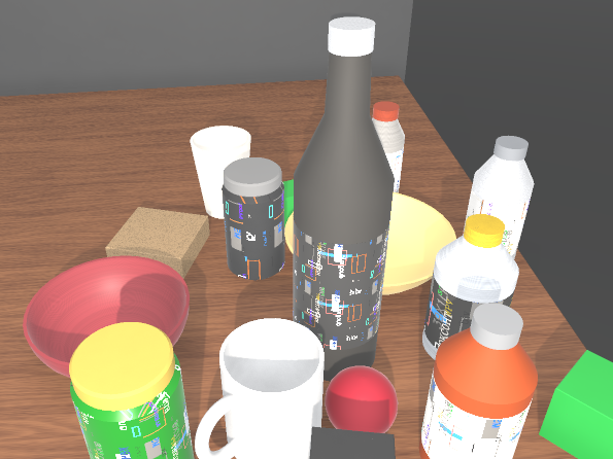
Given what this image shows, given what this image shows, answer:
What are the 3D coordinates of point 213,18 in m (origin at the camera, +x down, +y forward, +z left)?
(-0.370, 1.041, 0.162)

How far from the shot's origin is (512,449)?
43.8cm

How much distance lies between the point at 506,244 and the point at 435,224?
2.94 inches

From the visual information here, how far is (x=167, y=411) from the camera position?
38.8 cm

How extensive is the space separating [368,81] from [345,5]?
0.712 metres

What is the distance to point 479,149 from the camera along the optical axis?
2269 millimetres

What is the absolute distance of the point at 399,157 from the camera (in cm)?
74.5

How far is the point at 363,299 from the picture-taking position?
489 millimetres

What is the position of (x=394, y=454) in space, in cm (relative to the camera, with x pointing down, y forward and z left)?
(13.9, 38.2, -5.4)

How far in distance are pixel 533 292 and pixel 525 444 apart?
7.54 inches

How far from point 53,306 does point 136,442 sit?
0.756 ft

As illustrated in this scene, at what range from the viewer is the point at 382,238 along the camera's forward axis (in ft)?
1.531

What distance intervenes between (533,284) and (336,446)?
0.353 m

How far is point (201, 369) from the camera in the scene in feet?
1.783

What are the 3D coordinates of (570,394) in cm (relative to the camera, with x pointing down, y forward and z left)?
(12.1, 46.3, -19.2)

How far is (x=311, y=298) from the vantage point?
19.36 inches

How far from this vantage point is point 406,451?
48.2cm
